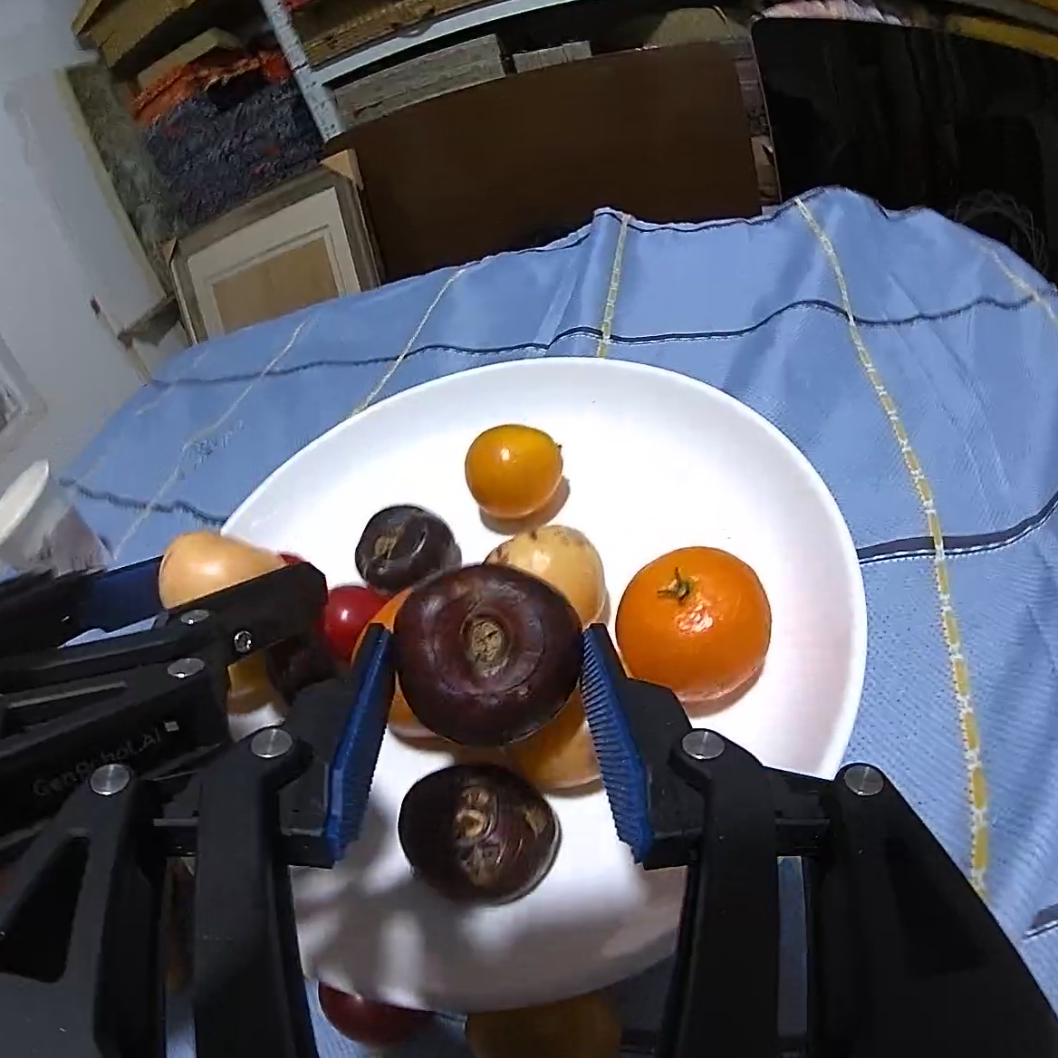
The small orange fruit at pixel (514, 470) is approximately four centimetres in width.
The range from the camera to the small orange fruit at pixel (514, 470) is twenty-one centimetres.
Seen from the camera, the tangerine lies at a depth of thirteen centimetres.
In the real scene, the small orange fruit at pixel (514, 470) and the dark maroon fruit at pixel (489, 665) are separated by eleven centimetres, point to point.
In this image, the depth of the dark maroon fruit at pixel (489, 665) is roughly eleven centimetres.
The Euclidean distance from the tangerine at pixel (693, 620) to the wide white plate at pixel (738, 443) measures nine centimetres.
